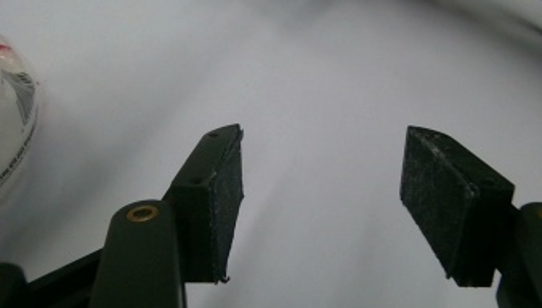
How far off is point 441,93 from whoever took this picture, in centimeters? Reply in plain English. From where the picture was taken, point 441,93 is about 25.3 centimeters away.
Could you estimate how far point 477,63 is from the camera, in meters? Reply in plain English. Relative to the camera, point 477,63 sits at a depth of 0.279 meters.
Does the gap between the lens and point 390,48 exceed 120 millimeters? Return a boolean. True
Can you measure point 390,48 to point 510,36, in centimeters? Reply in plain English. From point 390,48 to point 510,36 it is 14.2 centimeters.
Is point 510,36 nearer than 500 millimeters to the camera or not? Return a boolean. True
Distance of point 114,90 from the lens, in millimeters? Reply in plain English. In camera coordinates, point 114,90 has a depth of 191 millimeters.
